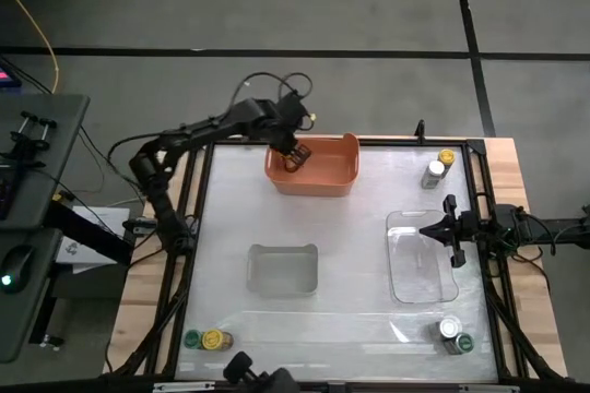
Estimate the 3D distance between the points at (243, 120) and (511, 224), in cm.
63.3
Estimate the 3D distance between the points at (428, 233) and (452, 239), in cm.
6.0
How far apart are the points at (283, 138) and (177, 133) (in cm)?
27.1
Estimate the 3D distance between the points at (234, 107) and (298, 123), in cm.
20.4
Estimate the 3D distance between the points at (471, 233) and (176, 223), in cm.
72.4
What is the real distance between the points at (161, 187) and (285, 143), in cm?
33.2
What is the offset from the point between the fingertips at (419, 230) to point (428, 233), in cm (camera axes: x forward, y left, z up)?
-1.2, -2.2, -0.4
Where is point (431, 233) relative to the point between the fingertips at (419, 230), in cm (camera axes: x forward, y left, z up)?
-1.3, -2.7, -0.4
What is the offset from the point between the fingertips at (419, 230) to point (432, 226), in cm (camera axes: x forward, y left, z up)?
-0.7, -3.1, 1.2
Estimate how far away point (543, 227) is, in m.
0.86
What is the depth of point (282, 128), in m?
0.88
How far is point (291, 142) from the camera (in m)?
0.95
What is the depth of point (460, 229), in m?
0.85
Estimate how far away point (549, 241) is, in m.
0.92
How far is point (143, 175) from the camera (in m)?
0.69
